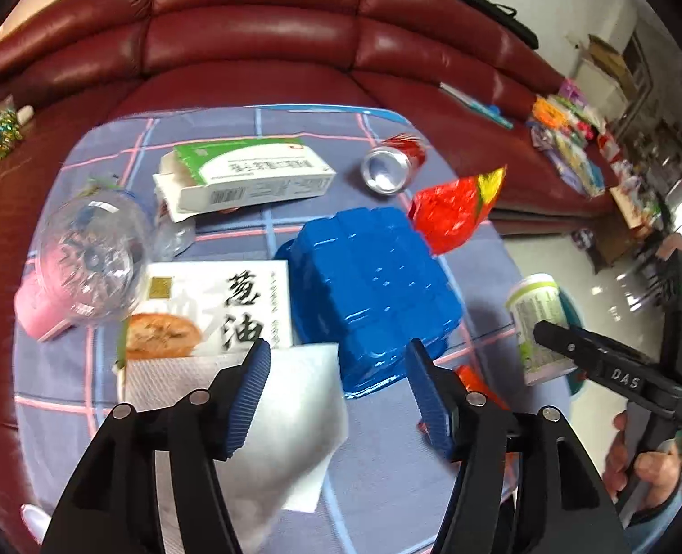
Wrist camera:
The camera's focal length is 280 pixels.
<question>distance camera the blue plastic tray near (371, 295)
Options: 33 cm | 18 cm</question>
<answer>18 cm</answer>
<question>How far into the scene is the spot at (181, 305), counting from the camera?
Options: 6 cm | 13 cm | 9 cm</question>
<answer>13 cm</answer>
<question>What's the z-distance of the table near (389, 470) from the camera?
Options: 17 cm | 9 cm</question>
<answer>17 cm</answer>
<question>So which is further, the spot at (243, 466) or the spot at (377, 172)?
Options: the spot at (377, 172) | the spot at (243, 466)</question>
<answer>the spot at (377, 172)</answer>
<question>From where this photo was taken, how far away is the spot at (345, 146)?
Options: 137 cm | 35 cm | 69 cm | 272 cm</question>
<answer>35 cm</answer>
